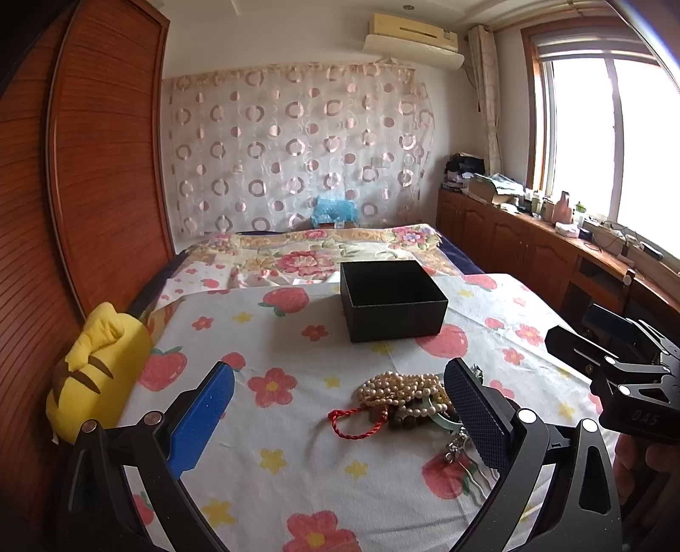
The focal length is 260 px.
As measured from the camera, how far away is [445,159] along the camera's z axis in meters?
2.052

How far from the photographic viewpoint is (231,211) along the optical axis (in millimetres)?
2004

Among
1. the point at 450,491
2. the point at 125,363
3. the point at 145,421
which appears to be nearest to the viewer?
the point at 145,421

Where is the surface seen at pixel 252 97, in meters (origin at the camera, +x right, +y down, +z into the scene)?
(-0.689, -1.514, 1.575)

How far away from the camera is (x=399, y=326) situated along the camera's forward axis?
326 mm

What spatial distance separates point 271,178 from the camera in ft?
6.367

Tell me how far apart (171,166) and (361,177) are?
1.641 m

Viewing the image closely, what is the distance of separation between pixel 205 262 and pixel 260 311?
0.887 metres

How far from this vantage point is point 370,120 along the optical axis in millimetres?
1818

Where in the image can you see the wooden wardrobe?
[85, 170]

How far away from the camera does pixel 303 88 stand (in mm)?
1608

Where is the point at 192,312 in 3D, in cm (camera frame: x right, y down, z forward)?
(-24.4, 3.9, 38.5)

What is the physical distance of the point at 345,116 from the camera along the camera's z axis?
1.780 metres

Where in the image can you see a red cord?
(355, 421)

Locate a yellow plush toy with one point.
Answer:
(96, 374)

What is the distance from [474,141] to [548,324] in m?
2.358

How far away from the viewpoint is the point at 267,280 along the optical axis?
3.156 ft

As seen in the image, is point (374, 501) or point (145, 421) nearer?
point (145, 421)

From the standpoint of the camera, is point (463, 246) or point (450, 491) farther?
point (463, 246)

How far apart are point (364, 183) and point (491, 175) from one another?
109.8 cm

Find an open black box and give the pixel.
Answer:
(393, 299)
